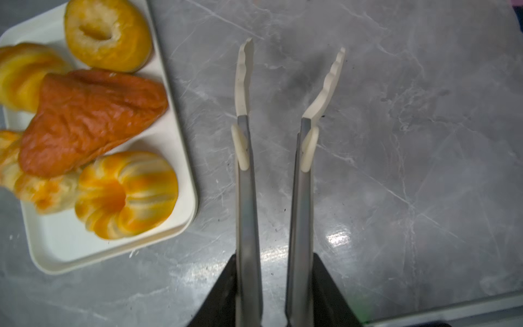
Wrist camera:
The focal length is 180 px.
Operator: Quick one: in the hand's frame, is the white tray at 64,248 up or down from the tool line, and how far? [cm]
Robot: 11.1cm down
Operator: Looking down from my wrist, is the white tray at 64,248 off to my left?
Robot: Yes
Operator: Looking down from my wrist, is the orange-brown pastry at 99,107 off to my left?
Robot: Yes
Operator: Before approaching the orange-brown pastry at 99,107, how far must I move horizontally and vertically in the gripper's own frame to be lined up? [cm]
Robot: 16.5cm left, 5.0cm up
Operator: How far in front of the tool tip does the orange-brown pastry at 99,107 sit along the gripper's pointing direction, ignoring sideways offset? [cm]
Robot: 11.6cm
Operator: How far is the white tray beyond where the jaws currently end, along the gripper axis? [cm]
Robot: 10.0cm
